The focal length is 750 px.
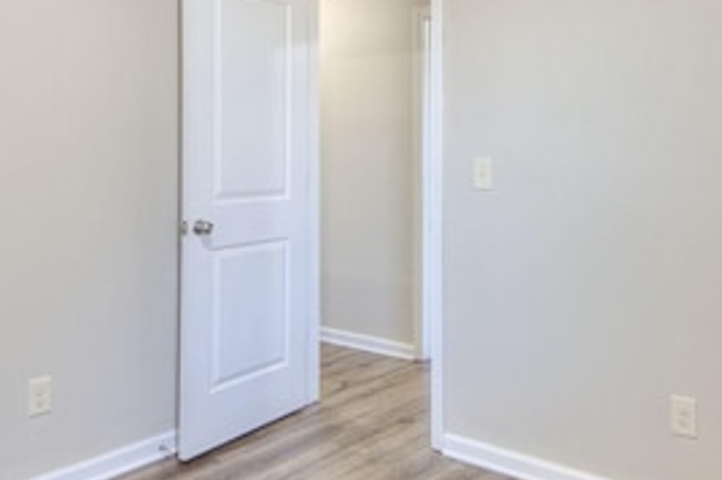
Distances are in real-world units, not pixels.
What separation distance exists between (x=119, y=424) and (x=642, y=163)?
2.13m

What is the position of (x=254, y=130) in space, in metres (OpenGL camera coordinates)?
(-0.46, 0.48, -3.18)

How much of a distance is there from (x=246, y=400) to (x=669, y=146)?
1.99 meters

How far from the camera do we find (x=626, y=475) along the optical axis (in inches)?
103

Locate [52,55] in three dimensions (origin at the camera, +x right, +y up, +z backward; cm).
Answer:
(-107, 65, -257)

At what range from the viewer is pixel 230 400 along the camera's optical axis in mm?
3189

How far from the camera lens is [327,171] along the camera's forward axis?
4.72 meters

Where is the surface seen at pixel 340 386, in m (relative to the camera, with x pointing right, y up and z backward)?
(-0.10, -0.74, -3.95)

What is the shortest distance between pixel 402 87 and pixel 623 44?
2.00 meters

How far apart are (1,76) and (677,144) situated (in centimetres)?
222

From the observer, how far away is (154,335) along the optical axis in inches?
118

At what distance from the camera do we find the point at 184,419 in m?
2.98

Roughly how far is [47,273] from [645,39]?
219 centimetres

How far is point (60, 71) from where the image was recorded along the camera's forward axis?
102 inches

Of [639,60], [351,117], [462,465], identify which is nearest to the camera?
[639,60]

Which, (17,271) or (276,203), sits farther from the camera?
(276,203)

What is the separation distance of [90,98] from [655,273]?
2.06 m

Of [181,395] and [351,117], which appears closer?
[181,395]

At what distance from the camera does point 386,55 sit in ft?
14.3

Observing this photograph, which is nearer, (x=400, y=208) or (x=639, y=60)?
(x=639, y=60)

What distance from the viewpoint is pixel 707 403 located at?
7.90 feet

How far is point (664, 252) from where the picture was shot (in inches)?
95.8

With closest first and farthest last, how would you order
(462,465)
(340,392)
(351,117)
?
1. (462,465)
2. (340,392)
3. (351,117)
